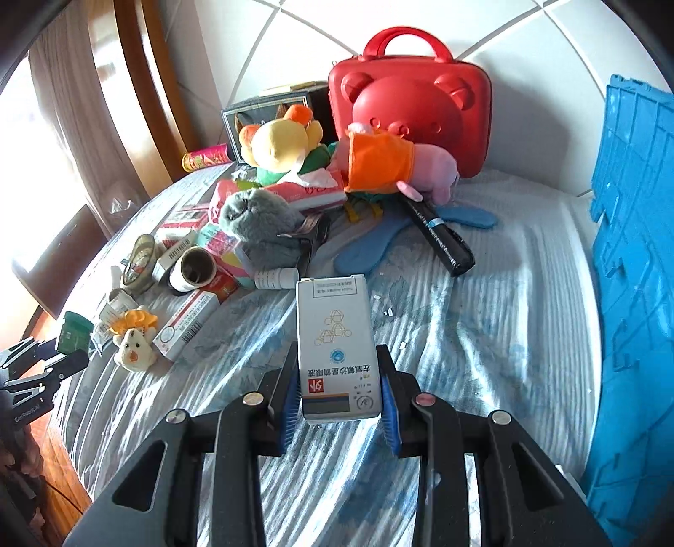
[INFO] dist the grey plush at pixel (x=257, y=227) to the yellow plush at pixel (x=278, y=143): 11 centimetres.
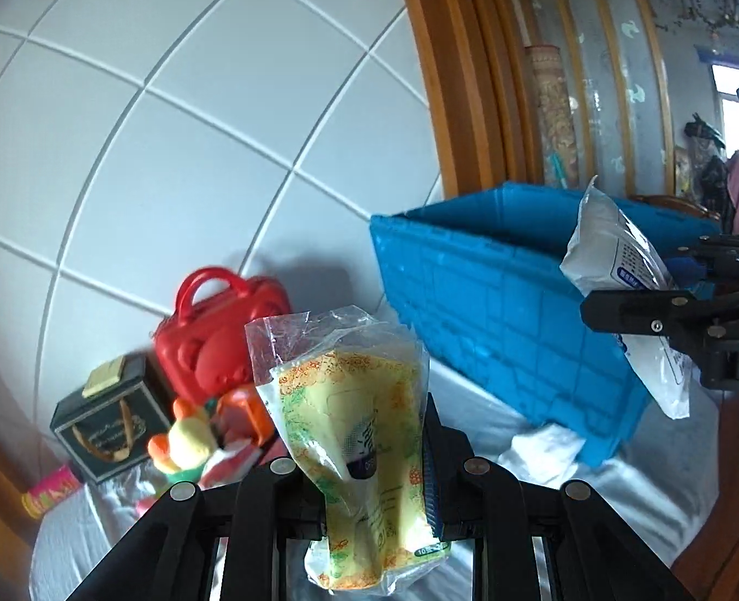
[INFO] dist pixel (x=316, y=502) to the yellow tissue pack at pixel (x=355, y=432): 2 centimetres.
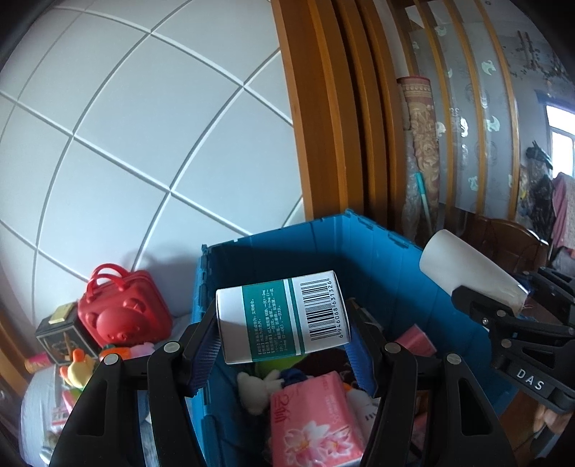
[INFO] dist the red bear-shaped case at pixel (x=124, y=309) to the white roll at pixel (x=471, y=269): 71 centimetres.
